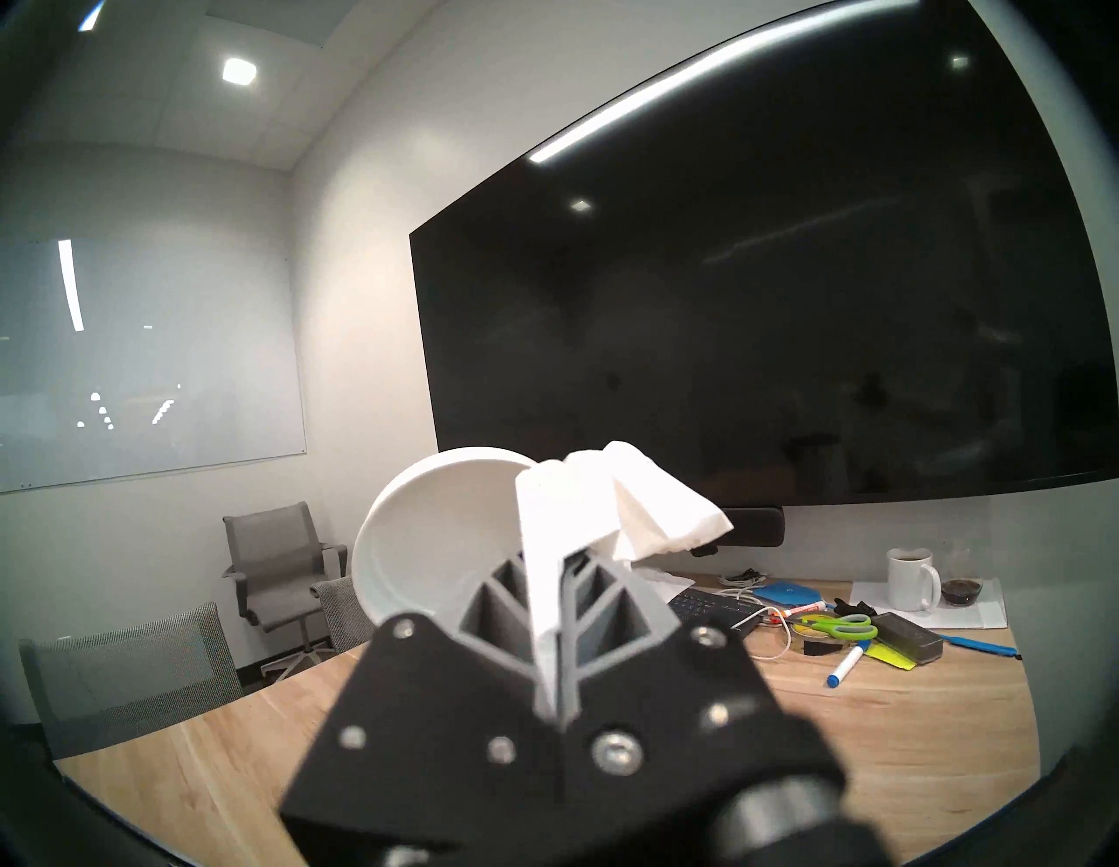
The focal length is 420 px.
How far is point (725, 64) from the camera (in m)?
0.740
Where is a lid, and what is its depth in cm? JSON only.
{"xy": [444, 522], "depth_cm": 30.7}
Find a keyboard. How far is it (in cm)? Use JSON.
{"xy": [693, 603], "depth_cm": 83.4}
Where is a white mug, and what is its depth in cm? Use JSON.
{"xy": [907, 585], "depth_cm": 65.6}
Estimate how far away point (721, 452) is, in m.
0.850
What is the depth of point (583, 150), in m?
0.970
